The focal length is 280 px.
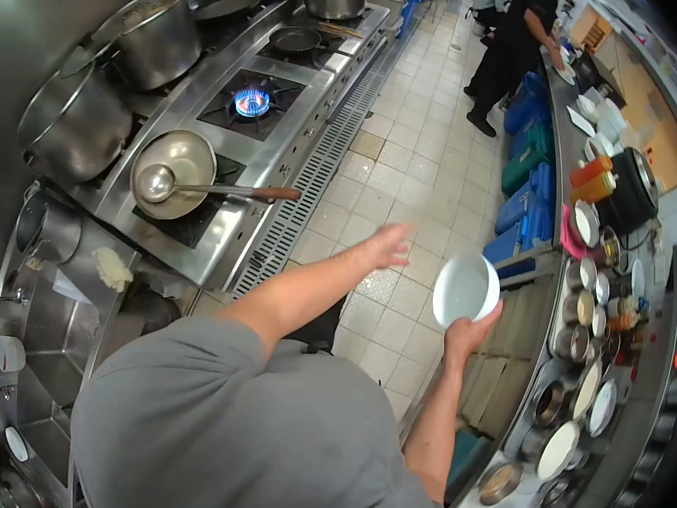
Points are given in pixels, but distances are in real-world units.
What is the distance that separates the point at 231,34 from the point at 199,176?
75.6cm

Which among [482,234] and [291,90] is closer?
[291,90]

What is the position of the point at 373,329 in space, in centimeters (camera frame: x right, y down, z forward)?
(20.9, 44.2, 157.4)

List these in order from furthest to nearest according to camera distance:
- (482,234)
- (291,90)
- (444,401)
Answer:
1. (482,234)
2. (291,90)
3. (444,401)

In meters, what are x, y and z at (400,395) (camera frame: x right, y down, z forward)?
(0.403, 0.864, 1.519)

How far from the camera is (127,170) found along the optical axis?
0.757 metres

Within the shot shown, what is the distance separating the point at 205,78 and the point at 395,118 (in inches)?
64.15

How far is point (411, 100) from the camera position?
7.002ft

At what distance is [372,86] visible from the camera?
2.116 meters

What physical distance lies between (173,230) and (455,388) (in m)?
0.867

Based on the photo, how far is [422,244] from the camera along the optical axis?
1735 millimetres

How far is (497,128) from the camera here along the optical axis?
2.110 m

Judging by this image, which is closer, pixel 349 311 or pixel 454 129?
pixel 349 311

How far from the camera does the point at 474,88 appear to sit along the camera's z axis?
2.072 metres

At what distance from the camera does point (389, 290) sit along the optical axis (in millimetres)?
1641

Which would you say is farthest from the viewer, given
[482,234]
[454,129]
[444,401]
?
[454,129]

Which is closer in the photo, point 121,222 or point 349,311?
point 121,222

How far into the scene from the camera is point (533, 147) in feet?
4.347

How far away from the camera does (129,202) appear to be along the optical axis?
29.48 inches

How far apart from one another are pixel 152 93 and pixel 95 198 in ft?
1.487

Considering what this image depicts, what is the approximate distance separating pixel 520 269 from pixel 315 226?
1215mm

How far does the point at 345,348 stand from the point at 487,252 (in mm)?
1112

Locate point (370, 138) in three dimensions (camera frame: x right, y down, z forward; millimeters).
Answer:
(254, -861, 1937)
